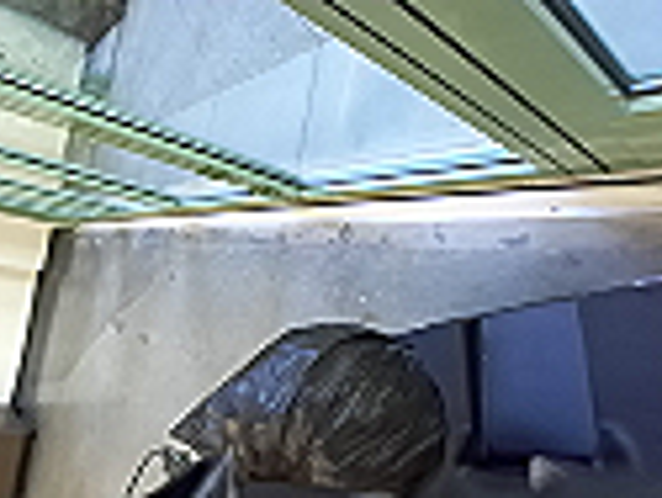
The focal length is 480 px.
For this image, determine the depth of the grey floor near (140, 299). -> 274.9 cm.
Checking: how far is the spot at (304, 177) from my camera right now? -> 161.6 cm.
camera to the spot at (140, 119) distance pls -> 123.1 cm.
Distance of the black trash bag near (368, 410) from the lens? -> 59.2 cm.
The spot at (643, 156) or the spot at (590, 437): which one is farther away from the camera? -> The spot at (643, 156).
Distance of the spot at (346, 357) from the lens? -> 63.1 cm.
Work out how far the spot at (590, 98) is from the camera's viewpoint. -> 68.5 cm.
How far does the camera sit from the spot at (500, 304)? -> 105.6 cm.
